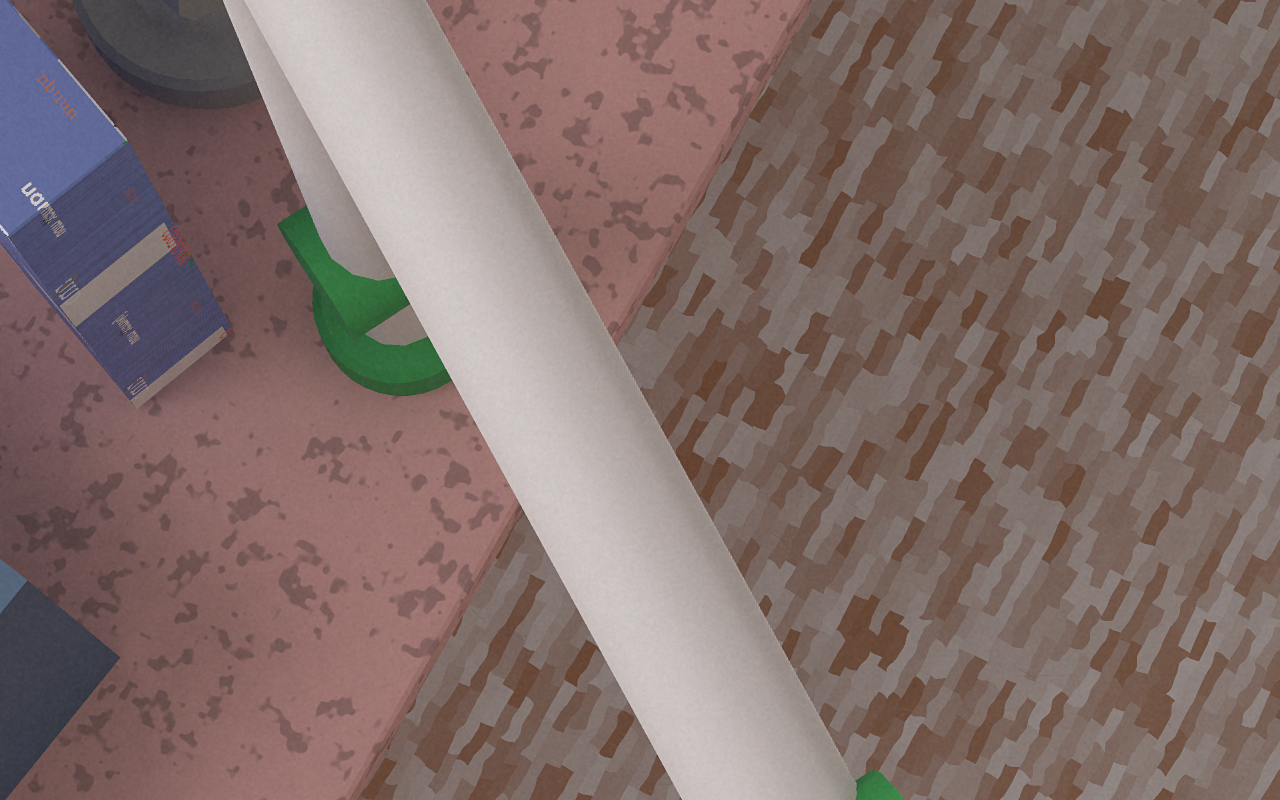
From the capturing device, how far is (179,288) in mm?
1377

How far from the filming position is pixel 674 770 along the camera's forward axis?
910 mm

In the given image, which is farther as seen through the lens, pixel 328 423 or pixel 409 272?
pixel 328 423

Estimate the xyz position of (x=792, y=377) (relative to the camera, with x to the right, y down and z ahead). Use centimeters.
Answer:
(9.5, -1.4, 216.8)

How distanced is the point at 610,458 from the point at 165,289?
500mm

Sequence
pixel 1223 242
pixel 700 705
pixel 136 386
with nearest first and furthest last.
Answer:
pixel 700 705 → pixel 136 386 → pixel 1223 242

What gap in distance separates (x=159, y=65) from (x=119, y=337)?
0.15 metres

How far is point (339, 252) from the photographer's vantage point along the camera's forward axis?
4.282ft

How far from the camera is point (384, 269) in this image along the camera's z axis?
1.32m

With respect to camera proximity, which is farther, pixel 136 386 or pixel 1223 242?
pixel 1223 242

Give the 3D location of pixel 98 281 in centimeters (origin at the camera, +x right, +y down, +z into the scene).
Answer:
(-20.2, -4.4, 129.5)

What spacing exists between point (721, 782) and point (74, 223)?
42.1cm

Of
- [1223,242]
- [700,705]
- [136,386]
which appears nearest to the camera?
[700,705]

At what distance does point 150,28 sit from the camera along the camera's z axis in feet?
4.84

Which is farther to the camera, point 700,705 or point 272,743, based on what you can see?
point 272,743

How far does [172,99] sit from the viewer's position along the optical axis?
149.2 cm

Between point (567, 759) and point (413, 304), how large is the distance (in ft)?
4.03

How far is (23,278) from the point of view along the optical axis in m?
1.49

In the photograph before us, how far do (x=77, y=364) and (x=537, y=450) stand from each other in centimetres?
61.8

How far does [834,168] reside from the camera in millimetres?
2194

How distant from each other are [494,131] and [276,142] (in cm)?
59.6

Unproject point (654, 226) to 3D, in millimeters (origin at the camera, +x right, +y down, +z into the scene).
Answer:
(6, -74, 1493)

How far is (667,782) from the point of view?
6.950ft
